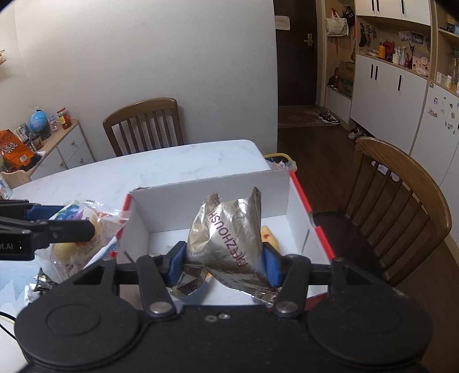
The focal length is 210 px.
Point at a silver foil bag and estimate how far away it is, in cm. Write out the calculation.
Pixel: (223, 237)
Endpoints: (186, 258), (261, 245)
Size in pixels = √((261 − 186)² + (258 − 245)²) = 76 px
Physical size ≈ 4.6 cm
Distance from the camera = focal length × physical size ÷ size in pixels = 210 × 4.6 ÷ 76 = 12.7 cm
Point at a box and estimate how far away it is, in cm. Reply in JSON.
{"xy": [165, 211], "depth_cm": 37.3}
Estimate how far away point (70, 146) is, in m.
1.023
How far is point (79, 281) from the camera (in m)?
0.063
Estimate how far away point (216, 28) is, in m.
0.883
